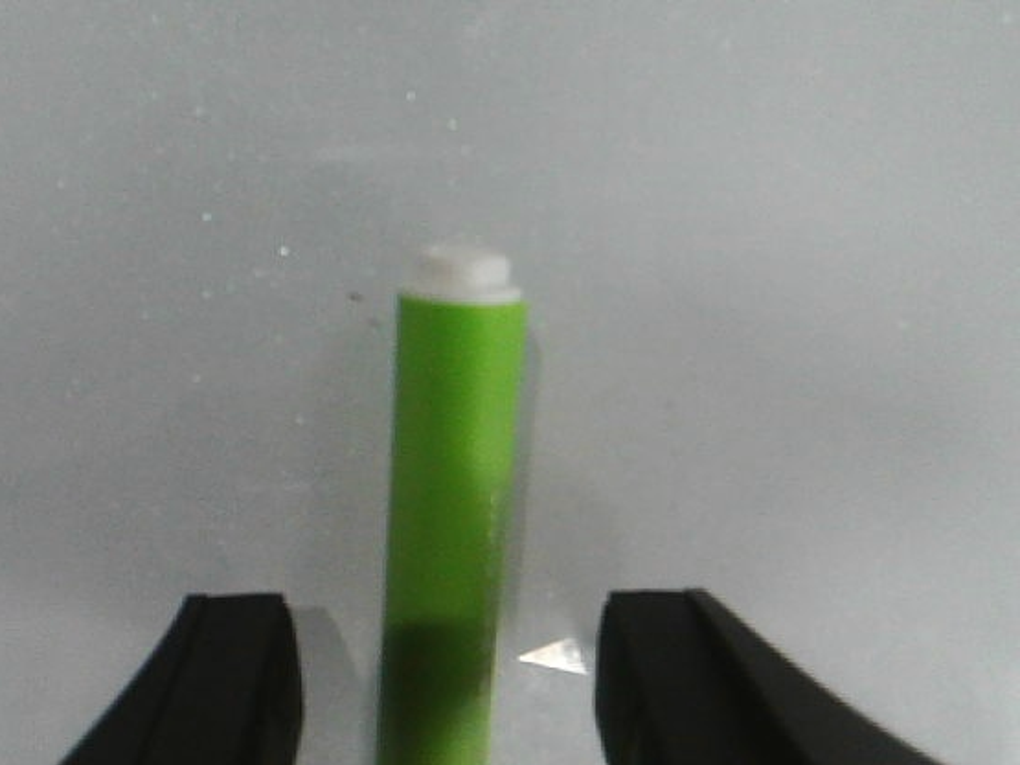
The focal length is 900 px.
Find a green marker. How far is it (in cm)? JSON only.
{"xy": [462, 313], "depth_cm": 10.5}
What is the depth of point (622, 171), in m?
0.115
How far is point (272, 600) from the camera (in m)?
0.108
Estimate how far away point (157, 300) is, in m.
0.120
